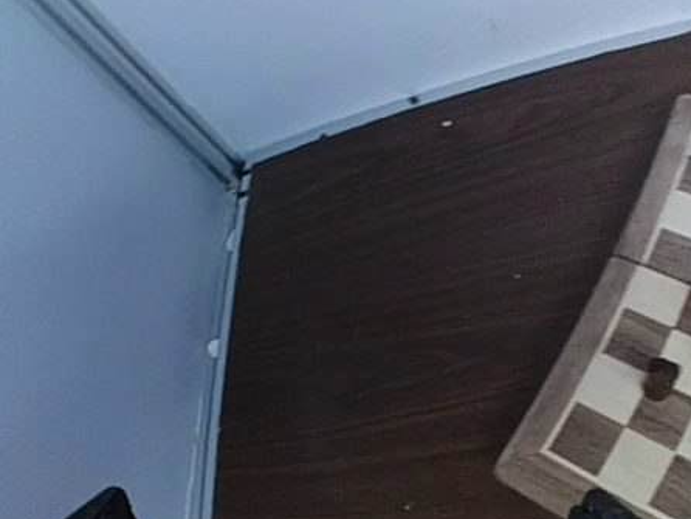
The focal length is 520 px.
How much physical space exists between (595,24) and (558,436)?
349 mm

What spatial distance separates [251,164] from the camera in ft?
1.714

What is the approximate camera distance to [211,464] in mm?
370

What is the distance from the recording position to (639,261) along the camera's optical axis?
10.63 inches

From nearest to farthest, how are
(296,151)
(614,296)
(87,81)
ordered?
1. (614,296)
2. (87,81)
3. (296,151)

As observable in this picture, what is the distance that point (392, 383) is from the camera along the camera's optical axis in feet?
1.102

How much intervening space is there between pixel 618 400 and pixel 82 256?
37.5cm

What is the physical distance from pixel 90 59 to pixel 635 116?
0.461m

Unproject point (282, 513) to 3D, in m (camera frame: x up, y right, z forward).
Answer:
(-0.172, -0.043, 0.324)

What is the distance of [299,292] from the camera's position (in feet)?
1.348

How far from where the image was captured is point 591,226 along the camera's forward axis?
322 mm

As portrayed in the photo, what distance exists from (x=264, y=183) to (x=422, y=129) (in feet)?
0.531

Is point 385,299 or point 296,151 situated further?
point 296,151

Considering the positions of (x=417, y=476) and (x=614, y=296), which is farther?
(x=417, y=476)

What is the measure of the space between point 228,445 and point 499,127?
0.325 meters

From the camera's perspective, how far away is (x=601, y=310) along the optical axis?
26.9 cm

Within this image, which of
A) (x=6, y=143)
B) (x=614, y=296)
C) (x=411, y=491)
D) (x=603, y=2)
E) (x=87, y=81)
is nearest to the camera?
(x=614, y=296)

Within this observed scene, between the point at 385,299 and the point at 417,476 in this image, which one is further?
the point at 385,299

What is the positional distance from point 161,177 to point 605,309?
0.399 meters

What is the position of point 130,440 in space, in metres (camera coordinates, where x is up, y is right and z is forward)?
(-0.138, -0.164, 0.360)

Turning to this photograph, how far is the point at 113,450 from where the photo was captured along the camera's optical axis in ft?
1.126

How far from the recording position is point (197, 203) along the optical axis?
519 mm

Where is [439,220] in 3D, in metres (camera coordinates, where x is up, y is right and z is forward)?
(0.029, 0.069, 0.382)
